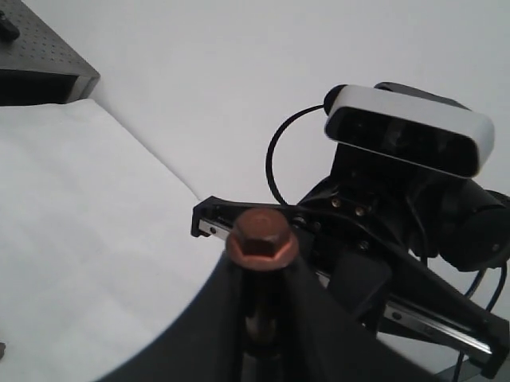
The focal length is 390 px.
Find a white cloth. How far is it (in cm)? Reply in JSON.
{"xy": [103, 263], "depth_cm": 52.8}
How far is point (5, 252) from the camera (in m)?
0.45
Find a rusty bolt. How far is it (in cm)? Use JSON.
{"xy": [260, 240], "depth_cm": 9.5}
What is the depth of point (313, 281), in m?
0.09
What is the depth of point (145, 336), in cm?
48.5
